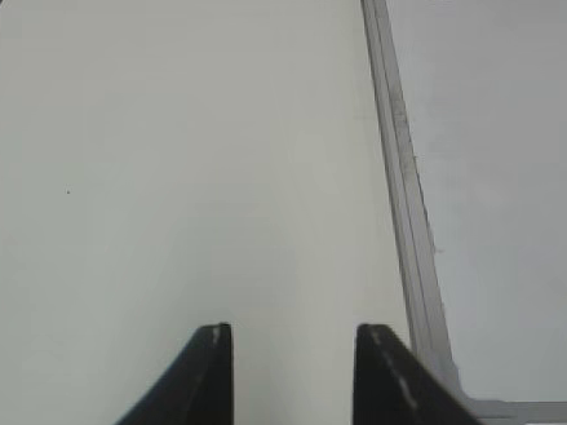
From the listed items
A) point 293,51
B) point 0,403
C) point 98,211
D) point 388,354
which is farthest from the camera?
point 293,51

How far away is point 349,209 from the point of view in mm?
430

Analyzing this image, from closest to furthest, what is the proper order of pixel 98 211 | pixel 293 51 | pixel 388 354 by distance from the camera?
1. pixel 388 354
2. pixel 98 211
3. pixel 293 51

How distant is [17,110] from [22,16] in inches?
5.04

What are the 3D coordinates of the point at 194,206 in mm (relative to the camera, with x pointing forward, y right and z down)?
(438, -62, -4)

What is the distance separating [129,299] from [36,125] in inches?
7.19

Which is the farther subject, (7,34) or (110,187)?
(7,34)

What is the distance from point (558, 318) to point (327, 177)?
0.171 metres

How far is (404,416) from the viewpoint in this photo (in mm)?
85

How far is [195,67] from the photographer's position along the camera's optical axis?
1.726 feet

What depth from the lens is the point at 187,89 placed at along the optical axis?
1.675 feet

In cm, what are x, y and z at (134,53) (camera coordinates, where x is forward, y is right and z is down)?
(54.0, -12.7, -13.6)

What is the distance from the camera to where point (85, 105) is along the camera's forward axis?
504 mm

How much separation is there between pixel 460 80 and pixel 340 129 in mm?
104

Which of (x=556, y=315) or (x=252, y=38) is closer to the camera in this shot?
(x=556, y=315)

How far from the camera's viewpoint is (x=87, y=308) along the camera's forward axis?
1.291 ft

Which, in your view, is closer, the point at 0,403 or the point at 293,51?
the point at 0,403

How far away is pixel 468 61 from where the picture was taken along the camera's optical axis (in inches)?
19.96

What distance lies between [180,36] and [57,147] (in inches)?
5.96

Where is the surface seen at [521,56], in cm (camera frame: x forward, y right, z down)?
(50.7, 18.7, -12.4)

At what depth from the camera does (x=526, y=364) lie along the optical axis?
357mm

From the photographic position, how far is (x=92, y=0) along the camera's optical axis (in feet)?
1.935

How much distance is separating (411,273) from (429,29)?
0.785 ft
